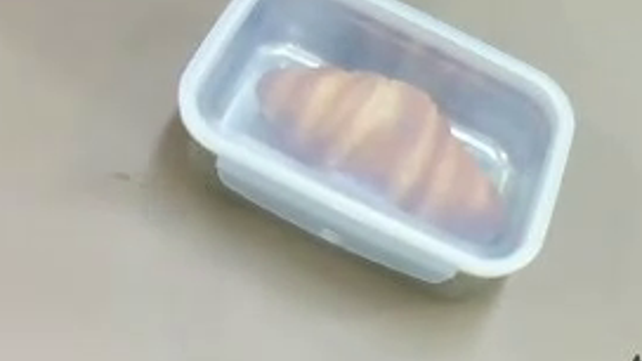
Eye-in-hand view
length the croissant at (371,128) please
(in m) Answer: I make the croissant at (371,128) about 0.14m.
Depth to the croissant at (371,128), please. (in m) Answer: Looks like 0.44m.
